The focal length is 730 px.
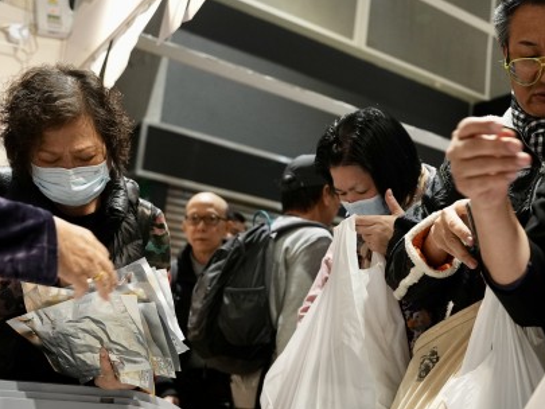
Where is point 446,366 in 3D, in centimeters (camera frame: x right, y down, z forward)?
(32, 29, 128)

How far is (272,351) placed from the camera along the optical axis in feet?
8.31

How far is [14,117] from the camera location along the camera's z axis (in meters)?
2.10

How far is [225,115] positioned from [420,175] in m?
2.63

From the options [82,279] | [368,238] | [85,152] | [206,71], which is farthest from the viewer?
[206,71]

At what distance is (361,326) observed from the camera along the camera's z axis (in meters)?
1.58

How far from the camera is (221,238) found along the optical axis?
3.63m

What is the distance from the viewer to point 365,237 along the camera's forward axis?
1728 mm

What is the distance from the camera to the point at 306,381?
5.23ft

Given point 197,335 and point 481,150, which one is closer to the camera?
point 481,150

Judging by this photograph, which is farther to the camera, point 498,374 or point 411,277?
point 411,277

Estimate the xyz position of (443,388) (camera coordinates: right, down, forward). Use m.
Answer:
(0.29, 0.31, 1.19)

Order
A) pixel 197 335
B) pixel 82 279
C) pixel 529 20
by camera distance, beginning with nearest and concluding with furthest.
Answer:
pixel 82 279
pixel 529 20
pixel 197 335

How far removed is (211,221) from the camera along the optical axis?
11.9 ft

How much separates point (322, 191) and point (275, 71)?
238 centimetres

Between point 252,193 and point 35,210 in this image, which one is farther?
point 252,193

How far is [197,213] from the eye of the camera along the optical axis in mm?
3631

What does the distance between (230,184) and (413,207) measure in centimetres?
282

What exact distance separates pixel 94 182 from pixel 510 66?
3.79 feet

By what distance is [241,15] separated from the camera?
187 inches

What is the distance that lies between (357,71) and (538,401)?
447cm

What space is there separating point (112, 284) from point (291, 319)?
4.64 feet

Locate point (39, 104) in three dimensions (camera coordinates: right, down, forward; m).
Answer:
(-0.59, -0.25, 2.07)
